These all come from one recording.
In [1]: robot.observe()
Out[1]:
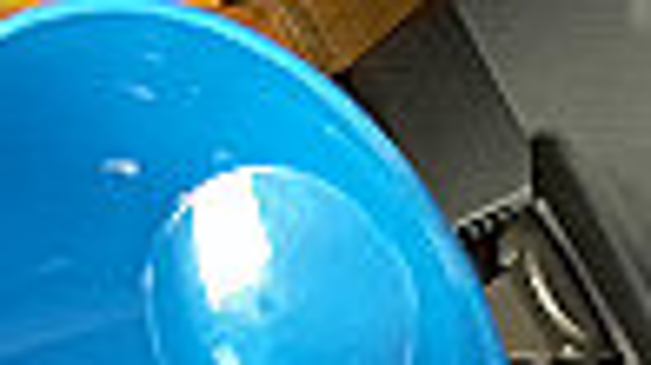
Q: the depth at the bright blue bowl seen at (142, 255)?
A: About 19.0 cm from the camera.
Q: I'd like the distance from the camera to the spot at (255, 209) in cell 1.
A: Roughly 17.1 cm.
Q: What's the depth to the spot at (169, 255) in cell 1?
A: That's 18.8 cm.
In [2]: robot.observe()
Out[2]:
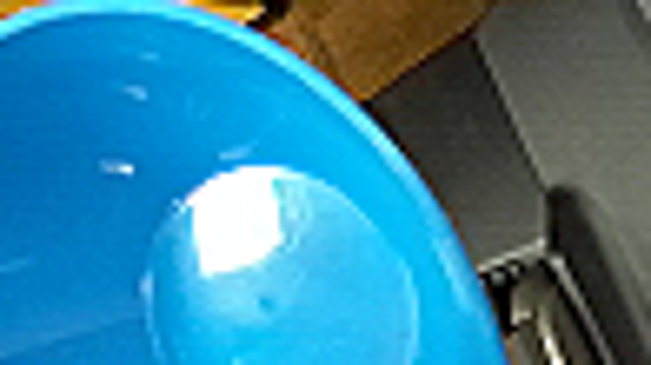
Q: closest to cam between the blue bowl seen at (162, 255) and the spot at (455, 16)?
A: I'd say the blue bowl seen at (162, 255).
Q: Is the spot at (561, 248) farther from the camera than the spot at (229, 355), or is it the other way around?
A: Farther: the spot at (561, 248)
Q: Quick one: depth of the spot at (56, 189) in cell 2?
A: 17.1 cm or so.
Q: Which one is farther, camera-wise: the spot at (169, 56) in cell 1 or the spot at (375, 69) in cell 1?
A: The spot at (375, 69) in cell 1 is more distant.
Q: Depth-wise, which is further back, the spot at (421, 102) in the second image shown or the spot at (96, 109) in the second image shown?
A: Probably the spot at (421, 102) in the second image shown.
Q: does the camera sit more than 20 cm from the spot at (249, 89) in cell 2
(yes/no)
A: No.
